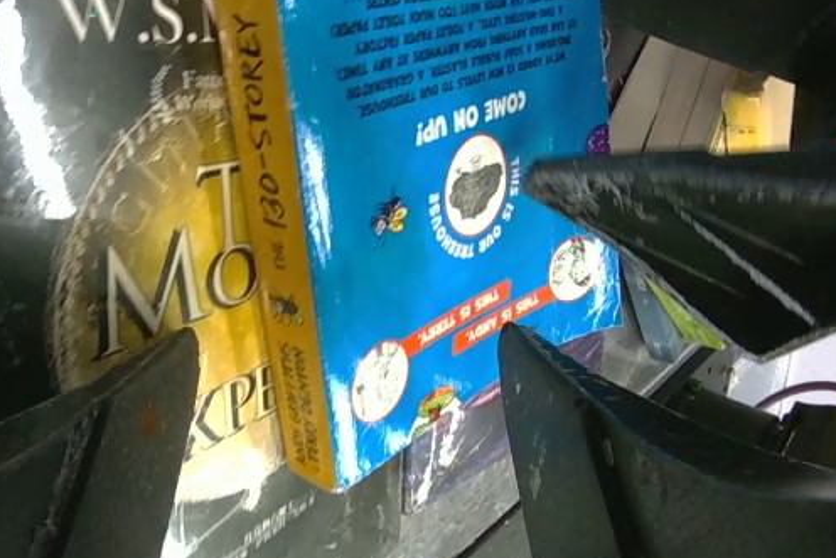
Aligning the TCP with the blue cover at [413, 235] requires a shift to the right.
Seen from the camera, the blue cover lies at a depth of 7 inches.
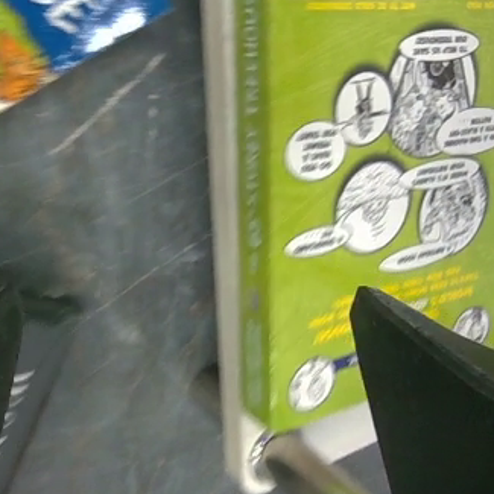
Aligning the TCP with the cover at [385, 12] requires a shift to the right.
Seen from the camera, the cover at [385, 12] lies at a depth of 8 inches.
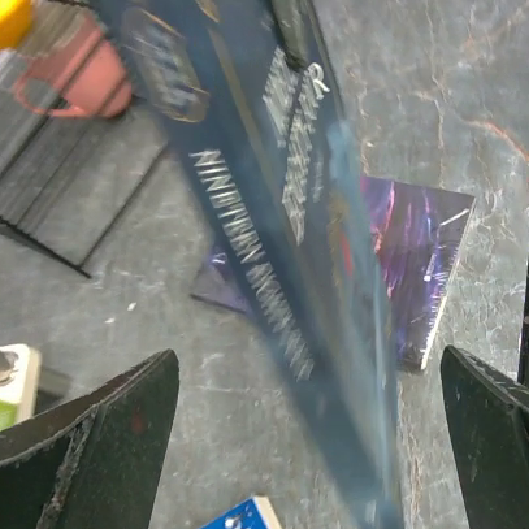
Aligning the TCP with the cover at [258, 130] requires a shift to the left.
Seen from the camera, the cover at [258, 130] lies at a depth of 5 inches.
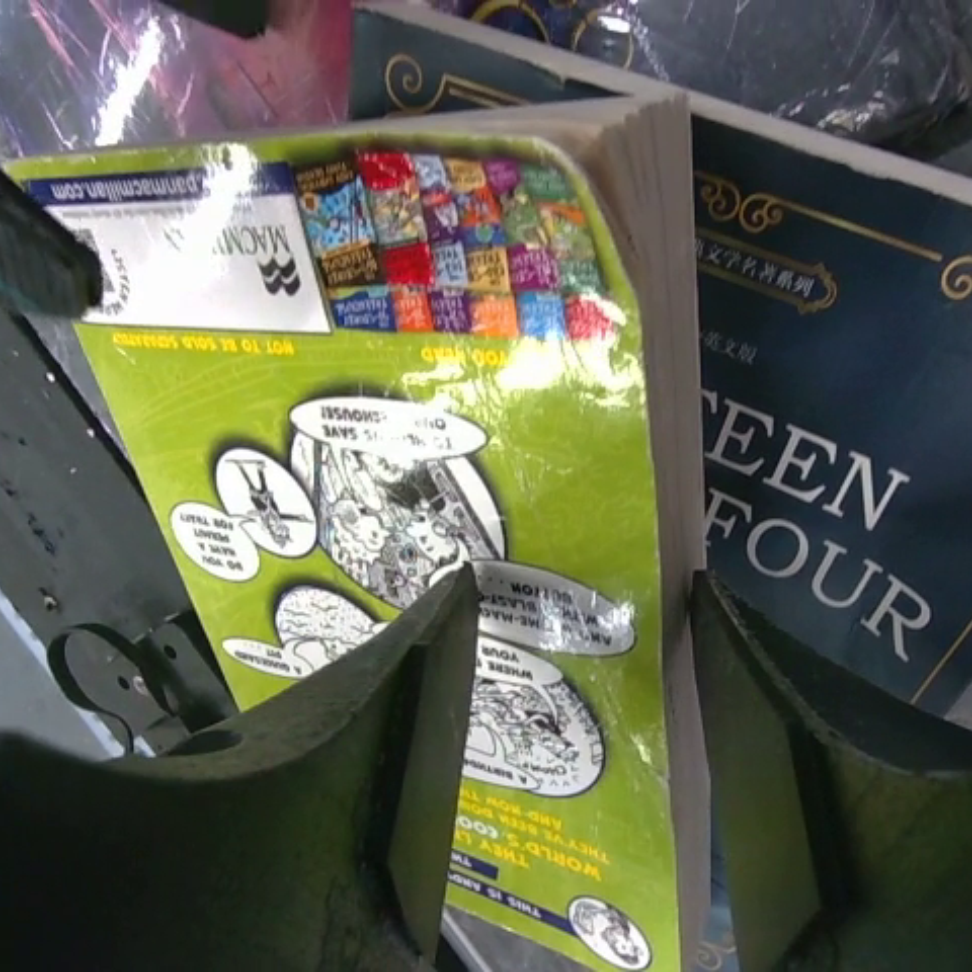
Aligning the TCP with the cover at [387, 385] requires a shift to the left.
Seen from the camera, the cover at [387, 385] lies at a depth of 5 inches.
